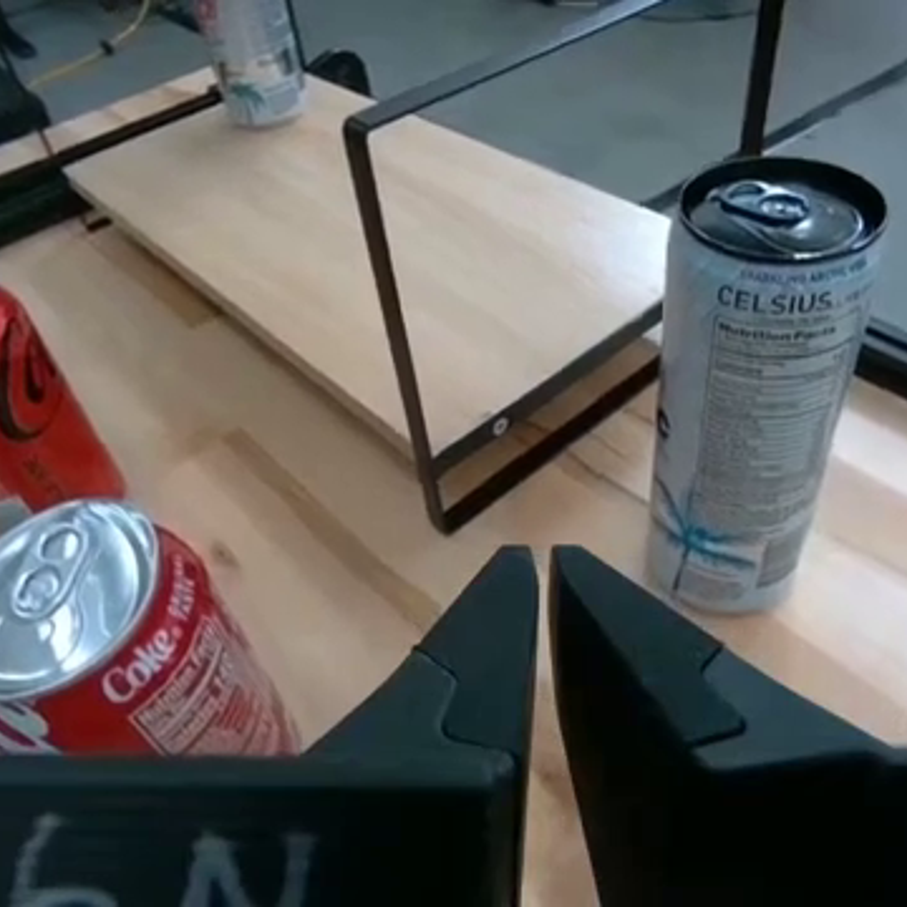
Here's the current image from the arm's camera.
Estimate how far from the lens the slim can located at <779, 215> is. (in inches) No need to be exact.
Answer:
8 inches
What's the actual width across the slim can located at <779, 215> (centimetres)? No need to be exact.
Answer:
5 centimetres
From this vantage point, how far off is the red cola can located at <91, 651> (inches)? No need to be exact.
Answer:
7 inches
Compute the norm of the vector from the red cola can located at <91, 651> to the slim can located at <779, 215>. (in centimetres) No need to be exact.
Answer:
20 centimetres
